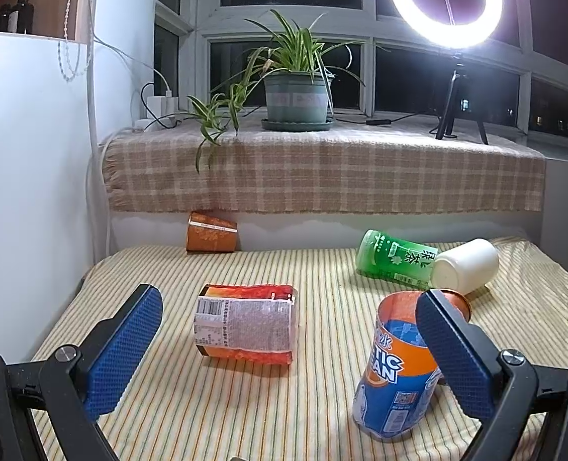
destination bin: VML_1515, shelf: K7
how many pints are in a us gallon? 8 pints
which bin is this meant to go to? It should go to bin VML_1515.
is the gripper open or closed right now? The gripper is open.
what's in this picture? Several cans and cups sit on a striped cloth in front of a gripper, with a potted plant and a lit ring light on a ledge by dark windows behind them.
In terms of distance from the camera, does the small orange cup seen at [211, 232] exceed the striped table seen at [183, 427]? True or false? True
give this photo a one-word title Cans
